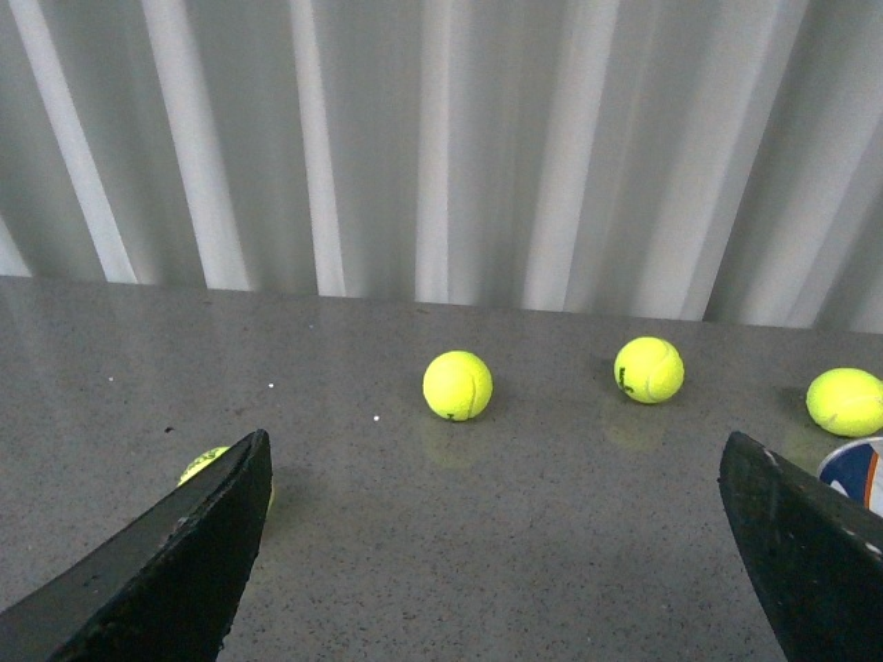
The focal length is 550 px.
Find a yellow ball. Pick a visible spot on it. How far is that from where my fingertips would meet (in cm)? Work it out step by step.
Where the fingertips would meet: at (489, 455), depth ≈ 10.2 cm
Yellow ball: at (458, 385), depth ≈ 51.5 cm
Ahead = object depth − fingertip depth = 51.5 − 10.2 = 41.3 cm
Right of the fingertips ≈ 0.8 cm
Down from the fingertips ≈ 2.2 cm
Total distance = √(ahead² + right² + down²) = √(41.3² + 0.8² + 2.2²) = 41.4 cm
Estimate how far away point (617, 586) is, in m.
0.39
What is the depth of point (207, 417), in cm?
53.2
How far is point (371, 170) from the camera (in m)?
0.68
